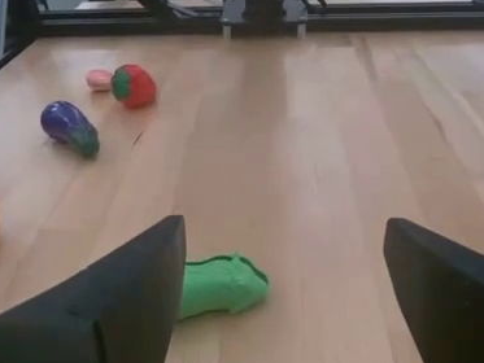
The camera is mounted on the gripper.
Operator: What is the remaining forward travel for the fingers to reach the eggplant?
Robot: 27.6 cm
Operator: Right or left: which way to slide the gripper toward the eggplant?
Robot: left
